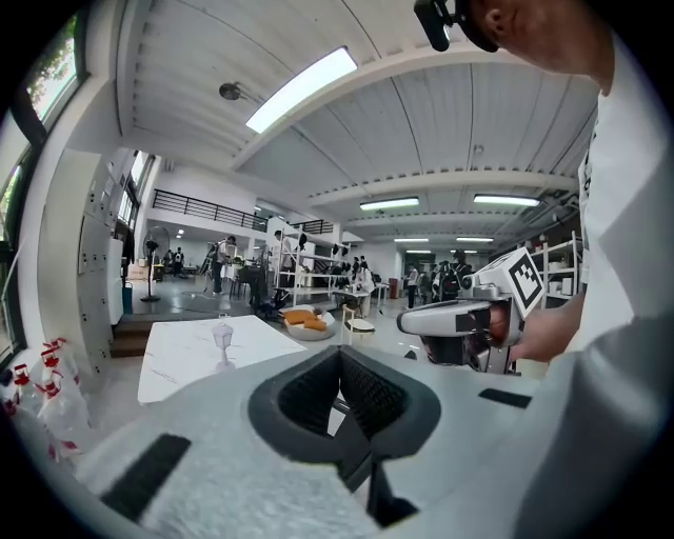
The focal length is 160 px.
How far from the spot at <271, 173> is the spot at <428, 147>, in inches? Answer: around 105.5 in
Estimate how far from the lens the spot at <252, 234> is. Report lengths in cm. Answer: around 598.8 cm
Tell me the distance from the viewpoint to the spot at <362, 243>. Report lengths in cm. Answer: around 501.2 cm
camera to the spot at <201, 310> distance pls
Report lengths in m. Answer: around 2.245 m
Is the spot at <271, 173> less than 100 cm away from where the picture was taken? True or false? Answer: false
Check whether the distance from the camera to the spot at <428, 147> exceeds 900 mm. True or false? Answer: true
